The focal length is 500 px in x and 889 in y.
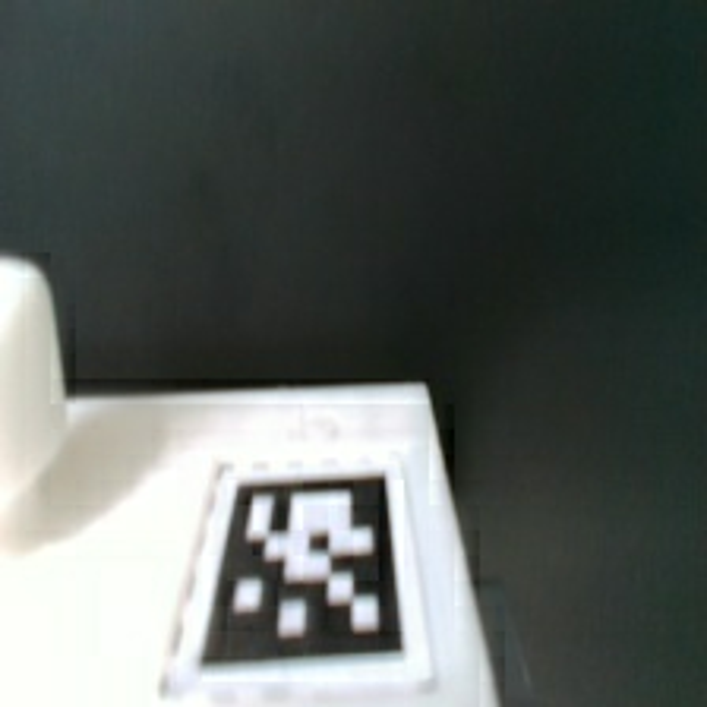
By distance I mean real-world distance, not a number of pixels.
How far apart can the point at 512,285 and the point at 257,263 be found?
4.6cm

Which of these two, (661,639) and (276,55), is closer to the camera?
(276,55)

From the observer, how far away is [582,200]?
8.8cm

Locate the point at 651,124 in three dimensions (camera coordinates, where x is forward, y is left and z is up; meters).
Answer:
(0.087, -0.051, 0.022)

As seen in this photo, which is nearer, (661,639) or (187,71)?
(187,71)

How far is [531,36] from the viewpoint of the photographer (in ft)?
0.272

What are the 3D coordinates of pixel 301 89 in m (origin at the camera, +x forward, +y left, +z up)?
(0.083, 0.009, 0.024)

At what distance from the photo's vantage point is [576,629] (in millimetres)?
103

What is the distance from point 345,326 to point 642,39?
57 millimetres

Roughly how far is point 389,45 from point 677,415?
6.8 centimetres

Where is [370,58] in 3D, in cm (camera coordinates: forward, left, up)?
(8.2, -0.2, 2.7)

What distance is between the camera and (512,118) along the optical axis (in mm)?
85

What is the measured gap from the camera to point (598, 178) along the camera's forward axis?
3.46 inches

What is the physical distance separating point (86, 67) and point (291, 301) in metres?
0.039

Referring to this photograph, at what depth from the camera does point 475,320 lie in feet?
0.299

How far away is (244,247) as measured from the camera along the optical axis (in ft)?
0.284

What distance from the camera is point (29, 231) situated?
0.277 feet

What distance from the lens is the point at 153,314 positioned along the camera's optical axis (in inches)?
3.46

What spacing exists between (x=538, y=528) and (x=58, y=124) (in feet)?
0.313

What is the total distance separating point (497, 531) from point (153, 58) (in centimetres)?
7.9
